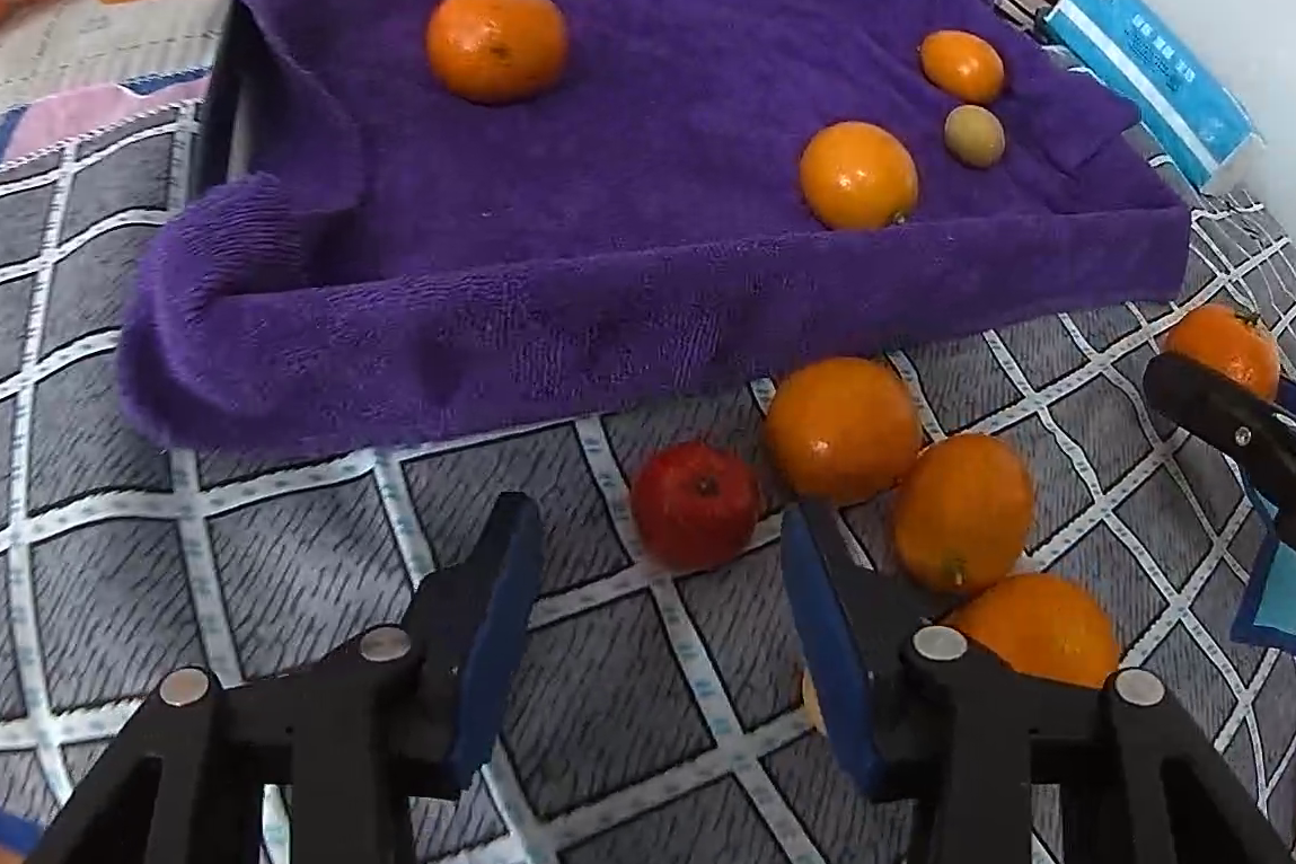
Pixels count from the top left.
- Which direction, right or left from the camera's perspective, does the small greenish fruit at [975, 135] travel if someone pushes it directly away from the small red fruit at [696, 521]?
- Right.
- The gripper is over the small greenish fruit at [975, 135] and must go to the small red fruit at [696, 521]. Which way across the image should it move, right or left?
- Left.
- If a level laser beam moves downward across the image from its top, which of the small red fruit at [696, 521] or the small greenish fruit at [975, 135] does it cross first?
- The small greenish fruit.
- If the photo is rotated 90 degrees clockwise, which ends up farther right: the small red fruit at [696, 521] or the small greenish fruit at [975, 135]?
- The small greenish fruit.
